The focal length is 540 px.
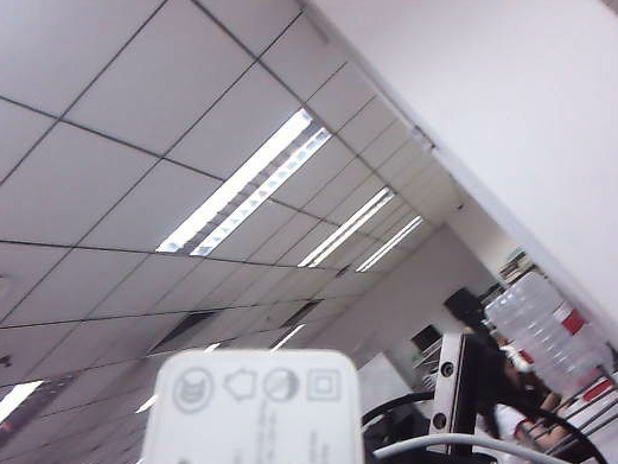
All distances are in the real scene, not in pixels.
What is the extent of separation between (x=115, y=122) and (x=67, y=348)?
1.858 metres

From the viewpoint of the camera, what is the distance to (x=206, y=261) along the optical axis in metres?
3.522

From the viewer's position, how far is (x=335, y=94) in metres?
2.829

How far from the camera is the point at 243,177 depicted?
2983mm

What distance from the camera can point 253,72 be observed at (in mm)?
2333

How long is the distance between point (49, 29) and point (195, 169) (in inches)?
43.77

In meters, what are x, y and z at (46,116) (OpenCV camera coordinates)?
(-0.869, -0.381, 1.815)

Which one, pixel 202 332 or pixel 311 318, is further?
pixel 311 318

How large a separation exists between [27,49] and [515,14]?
1366mm

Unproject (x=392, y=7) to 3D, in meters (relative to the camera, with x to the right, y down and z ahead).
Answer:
(0.249, -0.673, 1.635)

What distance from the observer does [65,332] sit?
3.152 m

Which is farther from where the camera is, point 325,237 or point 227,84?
point 325,237

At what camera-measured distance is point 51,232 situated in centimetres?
233.0

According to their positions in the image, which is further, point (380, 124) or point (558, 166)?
point (380, 124)

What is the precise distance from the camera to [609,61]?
53.44 inches

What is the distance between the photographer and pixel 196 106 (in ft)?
7.503

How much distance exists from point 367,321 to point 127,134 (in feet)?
11.104

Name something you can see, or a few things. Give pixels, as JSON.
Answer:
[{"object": "thin white Type-C charging cable", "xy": [521, 449]}]
